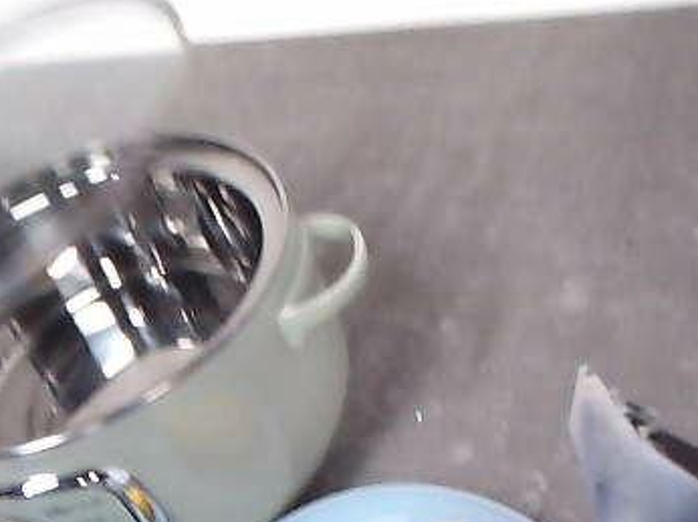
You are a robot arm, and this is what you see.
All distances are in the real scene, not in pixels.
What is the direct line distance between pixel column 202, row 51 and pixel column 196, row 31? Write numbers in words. twenty-six millimetres
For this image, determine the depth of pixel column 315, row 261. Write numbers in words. four hundred forty-six millimetres
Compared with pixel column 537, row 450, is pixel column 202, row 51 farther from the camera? yep
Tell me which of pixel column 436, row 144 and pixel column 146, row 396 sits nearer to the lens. pixel column 146, row 396
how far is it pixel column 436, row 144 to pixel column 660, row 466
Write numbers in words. five hundred ninety-eight millimetres
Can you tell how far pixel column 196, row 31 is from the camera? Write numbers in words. nine hundred thirty-six millimetres
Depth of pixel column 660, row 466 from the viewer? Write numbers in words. one hundred thirteen millimetres
